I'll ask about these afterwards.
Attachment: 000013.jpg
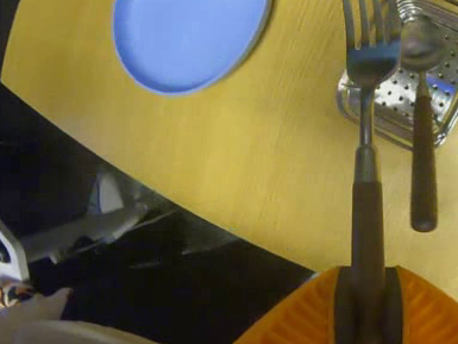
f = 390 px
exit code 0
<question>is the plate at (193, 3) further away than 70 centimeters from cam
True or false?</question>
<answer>false</answer>
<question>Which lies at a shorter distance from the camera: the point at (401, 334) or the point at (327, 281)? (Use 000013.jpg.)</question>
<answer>point at (401, 334)</answer>
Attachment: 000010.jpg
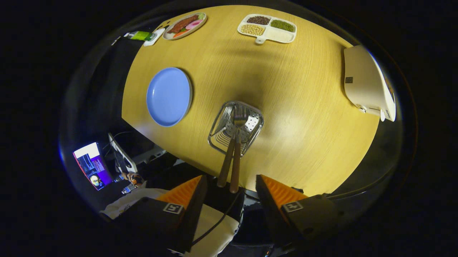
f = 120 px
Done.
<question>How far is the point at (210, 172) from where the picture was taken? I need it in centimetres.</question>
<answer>37.1</answer>
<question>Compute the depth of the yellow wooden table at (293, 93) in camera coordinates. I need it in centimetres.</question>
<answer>23.3</answer>
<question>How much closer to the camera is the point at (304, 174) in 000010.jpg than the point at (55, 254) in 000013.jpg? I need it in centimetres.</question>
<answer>114.6</answer>
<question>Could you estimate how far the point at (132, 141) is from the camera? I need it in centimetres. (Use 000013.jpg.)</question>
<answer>45.9</answer>
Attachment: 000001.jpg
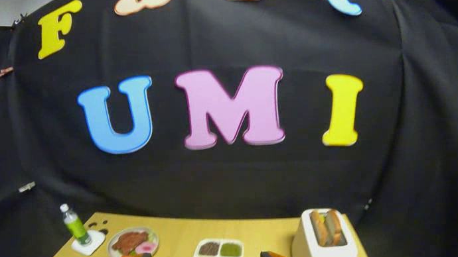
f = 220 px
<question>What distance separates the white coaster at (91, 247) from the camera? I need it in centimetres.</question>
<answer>56.6</answer>
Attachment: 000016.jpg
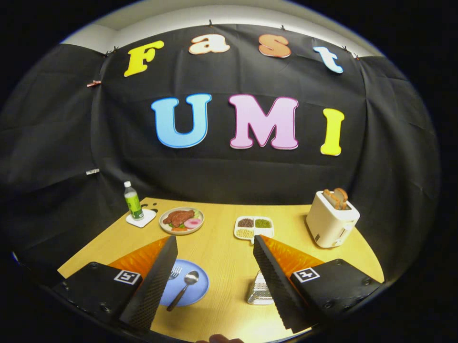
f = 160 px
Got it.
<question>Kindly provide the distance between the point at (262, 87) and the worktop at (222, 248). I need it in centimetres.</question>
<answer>81.0</answer>
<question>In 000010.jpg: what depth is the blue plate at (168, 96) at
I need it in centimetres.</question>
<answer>31.7</answer>
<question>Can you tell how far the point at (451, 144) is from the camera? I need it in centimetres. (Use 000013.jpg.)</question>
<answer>27.0</answer>
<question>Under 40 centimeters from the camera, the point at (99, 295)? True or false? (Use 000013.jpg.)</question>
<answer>false</answer>
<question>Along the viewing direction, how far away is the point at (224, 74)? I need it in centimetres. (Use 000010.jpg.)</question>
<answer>26.0</answer>
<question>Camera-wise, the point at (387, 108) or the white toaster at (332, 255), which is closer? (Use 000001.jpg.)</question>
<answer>white toaster at (332, 255)</answer>
